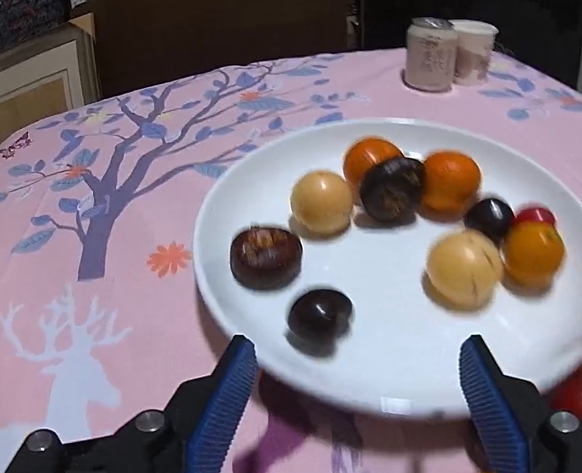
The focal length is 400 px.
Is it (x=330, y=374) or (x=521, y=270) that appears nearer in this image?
(x=330, y=374)

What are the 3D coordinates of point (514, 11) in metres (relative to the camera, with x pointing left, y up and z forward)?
(-0.769, 0.833, 1.114)

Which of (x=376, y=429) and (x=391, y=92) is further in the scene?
(x=391, y=92)

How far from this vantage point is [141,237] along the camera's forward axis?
0.941 ft

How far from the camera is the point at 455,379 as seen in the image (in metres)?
0.171

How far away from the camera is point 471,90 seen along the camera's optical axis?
47.0cm

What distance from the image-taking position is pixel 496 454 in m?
0.072

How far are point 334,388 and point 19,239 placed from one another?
310mm

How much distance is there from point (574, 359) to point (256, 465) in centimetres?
15.2

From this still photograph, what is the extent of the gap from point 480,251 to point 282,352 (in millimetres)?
114

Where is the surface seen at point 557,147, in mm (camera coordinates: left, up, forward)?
(-277, 97, 346)

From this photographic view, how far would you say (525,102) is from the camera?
1.425 ft

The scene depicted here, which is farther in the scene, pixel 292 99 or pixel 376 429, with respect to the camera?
pixel 292 99

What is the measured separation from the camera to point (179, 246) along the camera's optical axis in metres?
0.275

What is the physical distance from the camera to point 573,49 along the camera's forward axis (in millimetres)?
1222

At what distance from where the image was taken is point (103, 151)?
1.319ft

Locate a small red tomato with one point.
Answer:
(536, 215)

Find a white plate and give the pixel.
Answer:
(401, 388)

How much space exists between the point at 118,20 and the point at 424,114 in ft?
3.597
